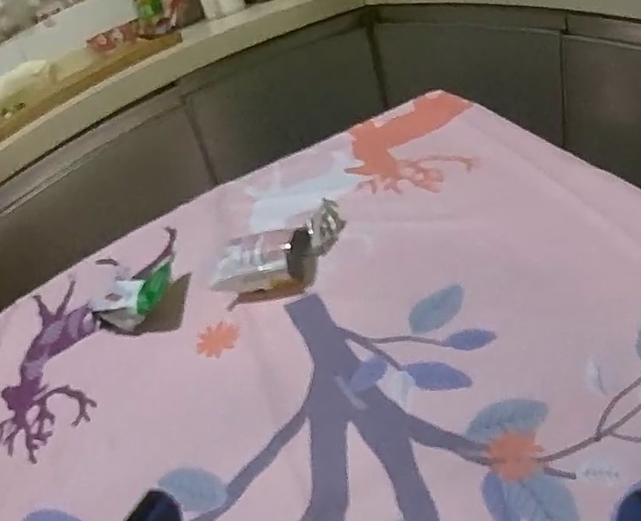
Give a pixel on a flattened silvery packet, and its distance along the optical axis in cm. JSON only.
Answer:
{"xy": [265, 260], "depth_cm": 34.8}

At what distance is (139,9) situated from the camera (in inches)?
42.89

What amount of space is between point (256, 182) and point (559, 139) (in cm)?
47.2

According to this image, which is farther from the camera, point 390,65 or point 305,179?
point 390,65

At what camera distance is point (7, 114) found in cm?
74.6

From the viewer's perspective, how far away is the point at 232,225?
0.469 meters

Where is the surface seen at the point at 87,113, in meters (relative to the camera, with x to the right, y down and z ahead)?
(-0.320, -0.210, 0.662)

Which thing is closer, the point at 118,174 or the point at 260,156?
the point at 118,174

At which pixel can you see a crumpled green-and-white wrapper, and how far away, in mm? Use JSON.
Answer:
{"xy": [133, 294], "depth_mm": 370}

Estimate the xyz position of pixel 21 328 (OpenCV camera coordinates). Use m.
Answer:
(-0.290, 0.052, 0.454)

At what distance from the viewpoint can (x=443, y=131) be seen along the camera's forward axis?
19.86 inches

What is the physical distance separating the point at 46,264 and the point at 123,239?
248 mm

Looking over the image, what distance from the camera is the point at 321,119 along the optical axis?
92.0 cm

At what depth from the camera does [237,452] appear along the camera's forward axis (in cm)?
26.9

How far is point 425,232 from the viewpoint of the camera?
0.380 metres

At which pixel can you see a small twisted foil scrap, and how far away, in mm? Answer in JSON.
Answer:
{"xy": [328, 223], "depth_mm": 411}

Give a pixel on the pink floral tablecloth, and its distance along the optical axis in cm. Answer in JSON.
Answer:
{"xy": [562, 327], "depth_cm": 27.7}

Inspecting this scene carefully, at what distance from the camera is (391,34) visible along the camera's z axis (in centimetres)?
88.5

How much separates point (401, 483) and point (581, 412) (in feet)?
0.317

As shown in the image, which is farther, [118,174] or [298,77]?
[298,77]

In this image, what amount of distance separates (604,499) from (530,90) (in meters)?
0.671
